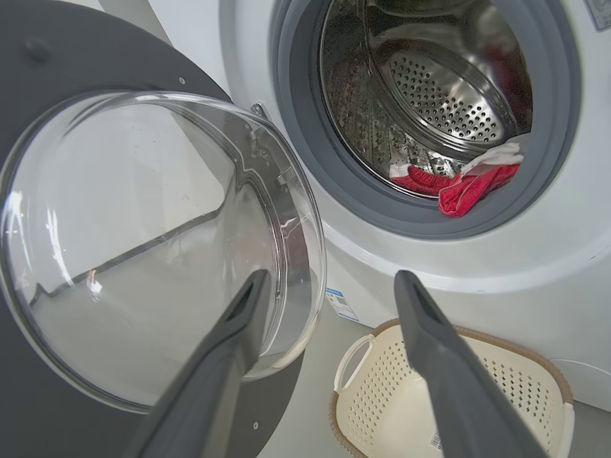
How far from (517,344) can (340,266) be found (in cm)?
31.6

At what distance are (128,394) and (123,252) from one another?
10.3cm

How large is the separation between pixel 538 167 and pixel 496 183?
123 mm

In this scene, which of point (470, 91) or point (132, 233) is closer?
point (132, 233)

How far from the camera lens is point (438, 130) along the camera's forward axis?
722 mm

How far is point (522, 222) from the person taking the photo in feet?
1.083

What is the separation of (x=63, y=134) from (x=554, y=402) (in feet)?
1.950

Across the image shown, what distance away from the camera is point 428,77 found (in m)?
0.673

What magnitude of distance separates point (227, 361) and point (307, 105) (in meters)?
0.445

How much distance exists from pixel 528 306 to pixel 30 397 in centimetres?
47.9

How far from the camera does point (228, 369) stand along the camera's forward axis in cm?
7.1

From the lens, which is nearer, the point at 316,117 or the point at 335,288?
the point at 316,117

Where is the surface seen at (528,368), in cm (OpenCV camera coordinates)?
(31.8, 19.8, 40.7)

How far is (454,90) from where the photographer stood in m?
0.652

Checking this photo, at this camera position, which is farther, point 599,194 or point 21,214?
point 599,194

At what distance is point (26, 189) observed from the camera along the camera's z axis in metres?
0.197

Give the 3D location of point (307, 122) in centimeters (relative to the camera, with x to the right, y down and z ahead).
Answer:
(0.3, -15.5, 47.2)

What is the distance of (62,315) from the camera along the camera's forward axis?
7.79 inches

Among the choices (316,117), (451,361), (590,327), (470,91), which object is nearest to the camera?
(451,361)

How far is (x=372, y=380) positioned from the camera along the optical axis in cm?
54.6

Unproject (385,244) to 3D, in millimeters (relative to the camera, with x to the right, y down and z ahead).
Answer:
(130, 26, 503)

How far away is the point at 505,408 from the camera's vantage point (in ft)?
0.185

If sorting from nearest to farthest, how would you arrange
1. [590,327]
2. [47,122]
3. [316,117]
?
[47,122] < [590,327] < [316,117]
